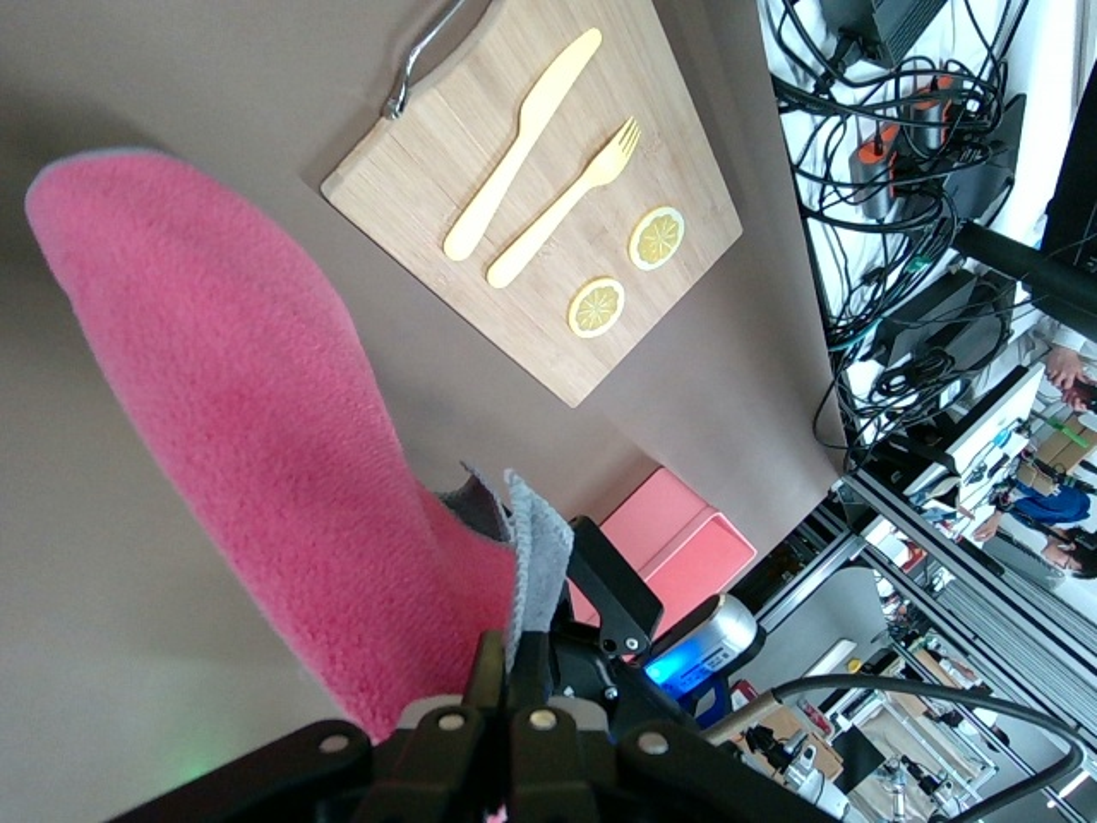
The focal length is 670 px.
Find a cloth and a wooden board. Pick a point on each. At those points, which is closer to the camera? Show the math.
Cloth: pixel (223, 338), depth ≈ 19.5 cm
Wooden board: pixel (408, 179), depth ≈ 42.4 cm
Comparison: 19.5 < 42.4
Closer to the camera: cloth
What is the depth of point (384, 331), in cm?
49.8
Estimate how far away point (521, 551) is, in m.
0.16
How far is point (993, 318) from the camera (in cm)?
110.9
